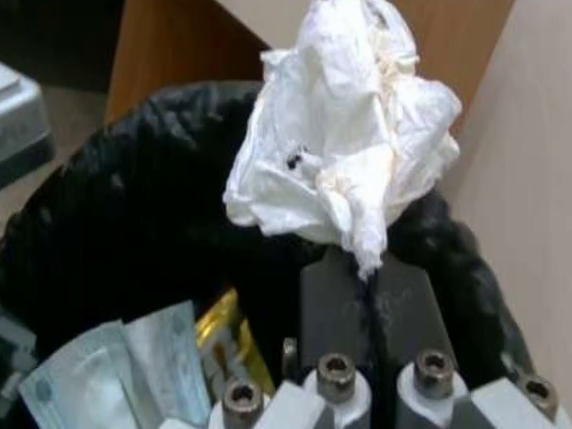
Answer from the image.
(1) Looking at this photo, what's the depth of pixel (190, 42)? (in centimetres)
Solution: It's roughly 76.0 centimetres from the lens.
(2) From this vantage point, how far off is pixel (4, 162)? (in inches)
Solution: Looks like 7.0 inches.
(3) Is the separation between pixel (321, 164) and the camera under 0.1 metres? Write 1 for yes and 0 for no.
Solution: 0
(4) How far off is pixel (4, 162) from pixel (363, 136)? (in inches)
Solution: Straight line: 5.3 inches.
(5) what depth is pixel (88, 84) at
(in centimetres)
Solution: About 94.2 centimetres.
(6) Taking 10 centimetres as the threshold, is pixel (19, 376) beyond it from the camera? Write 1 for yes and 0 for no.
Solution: 1
